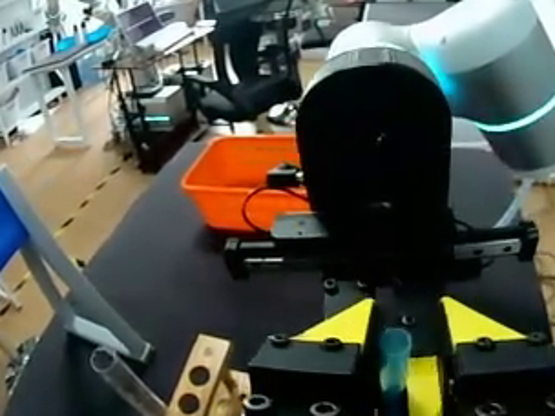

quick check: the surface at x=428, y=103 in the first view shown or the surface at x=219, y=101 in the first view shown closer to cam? the surface at x=428, y=103 in the first view shown
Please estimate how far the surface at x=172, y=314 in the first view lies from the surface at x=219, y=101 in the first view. about 144.7 cm
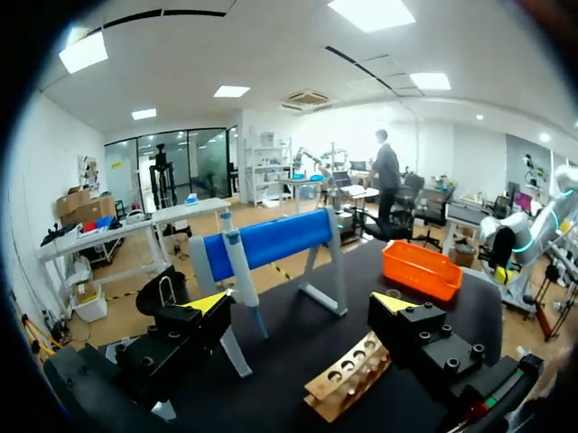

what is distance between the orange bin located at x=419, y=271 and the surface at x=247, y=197 about 483.6 cm
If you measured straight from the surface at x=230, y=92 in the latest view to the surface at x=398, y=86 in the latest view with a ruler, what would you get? about 311.8 cm
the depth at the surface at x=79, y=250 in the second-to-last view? about 194.0 cm
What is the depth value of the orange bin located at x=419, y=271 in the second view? about 49.2 cm
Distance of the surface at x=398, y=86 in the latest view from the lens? about 236.8 cm
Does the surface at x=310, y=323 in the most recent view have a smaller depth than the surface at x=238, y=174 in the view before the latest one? yes
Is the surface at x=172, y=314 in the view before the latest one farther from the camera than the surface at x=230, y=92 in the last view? no
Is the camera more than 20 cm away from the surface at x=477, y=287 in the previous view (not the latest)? yes
